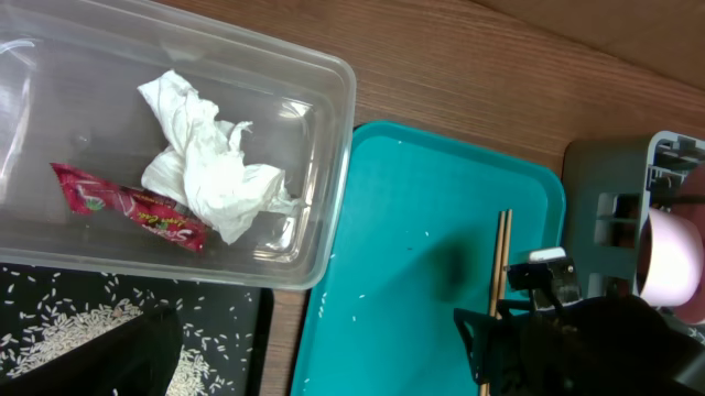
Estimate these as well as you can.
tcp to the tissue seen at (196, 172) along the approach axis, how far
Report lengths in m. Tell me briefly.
0.209 metres or so.
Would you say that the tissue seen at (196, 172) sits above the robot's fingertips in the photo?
Yes.
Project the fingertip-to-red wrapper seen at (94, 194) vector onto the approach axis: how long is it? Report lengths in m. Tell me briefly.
Estimated 0.201 metres.
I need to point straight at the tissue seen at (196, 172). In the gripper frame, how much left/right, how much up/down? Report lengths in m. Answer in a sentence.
Move 0.133 metres left and 0.039 metres down.
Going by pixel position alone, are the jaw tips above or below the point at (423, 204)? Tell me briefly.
In the photo, the jaw tips are below the point at (423, 204).
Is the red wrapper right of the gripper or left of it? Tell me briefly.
Hmm, left.
